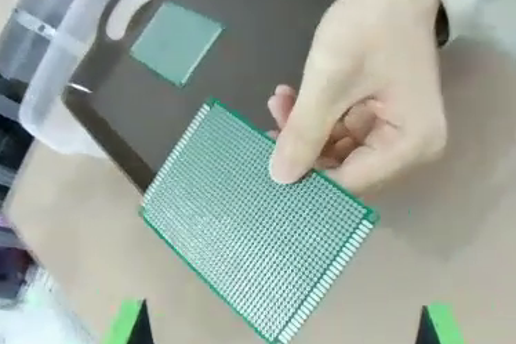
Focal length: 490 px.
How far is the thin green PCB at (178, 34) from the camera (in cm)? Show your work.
Actual size ≈ 8.0 cm
Endpoints: (153, 71), (194, 12)
Size in the image = √((194 − 153)² + (71 − 12)²) = 72 px
Depth = focal length × actual size / size in the image = 490 × 8.0 / 72 = 54.4 cm
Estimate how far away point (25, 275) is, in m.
2.08
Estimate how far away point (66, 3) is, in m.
1.82
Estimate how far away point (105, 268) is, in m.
0.71
